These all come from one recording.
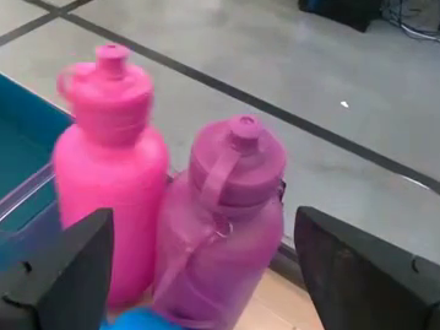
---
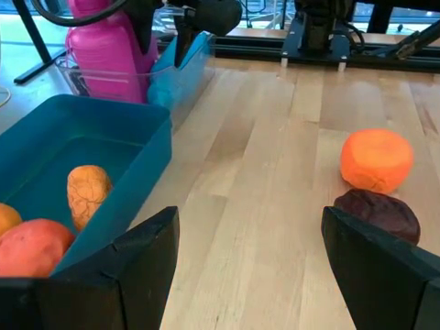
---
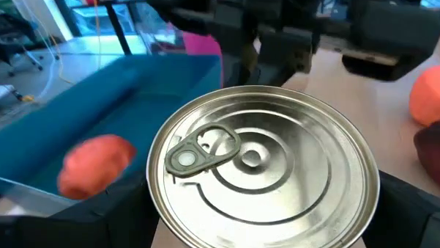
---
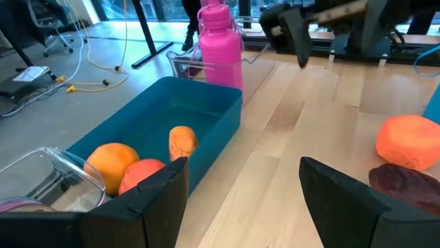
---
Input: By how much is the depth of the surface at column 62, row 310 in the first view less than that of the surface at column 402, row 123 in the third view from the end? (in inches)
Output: 14.4
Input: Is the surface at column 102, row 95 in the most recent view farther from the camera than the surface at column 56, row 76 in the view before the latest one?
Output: nope
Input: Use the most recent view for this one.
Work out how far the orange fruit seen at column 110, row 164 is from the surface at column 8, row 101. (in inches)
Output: 119.1
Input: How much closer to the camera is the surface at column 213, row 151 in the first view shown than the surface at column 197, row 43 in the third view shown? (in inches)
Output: 7.0
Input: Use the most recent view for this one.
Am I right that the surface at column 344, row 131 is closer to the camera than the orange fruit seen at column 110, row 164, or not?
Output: nope
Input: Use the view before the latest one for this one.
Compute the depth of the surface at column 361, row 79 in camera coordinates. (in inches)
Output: 14.5
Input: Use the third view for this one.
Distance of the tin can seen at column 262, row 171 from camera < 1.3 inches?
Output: nope
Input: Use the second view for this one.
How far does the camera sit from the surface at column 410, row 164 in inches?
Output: 12.1
